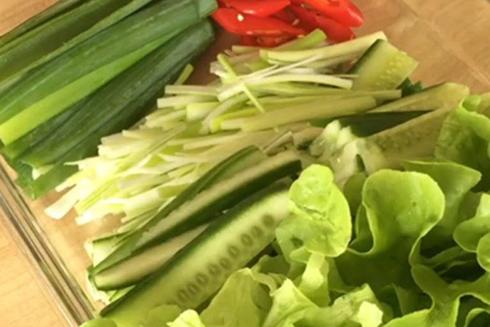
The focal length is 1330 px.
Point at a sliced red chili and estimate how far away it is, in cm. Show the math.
Pixel: (253, 24)
Opposite edges: (212, 16), (302, 33)
Size in pixels = sqrt((302 - 212)^2 + (33 - 16)^2) = 92 px
Actual size: about 4.0 cm
Depth = focal length * actual size / size in pixels = 1330 * 4.0 / 92 = 57.8 cm
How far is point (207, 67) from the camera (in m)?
0.601
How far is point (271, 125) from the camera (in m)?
0.555
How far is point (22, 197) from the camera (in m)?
0.567
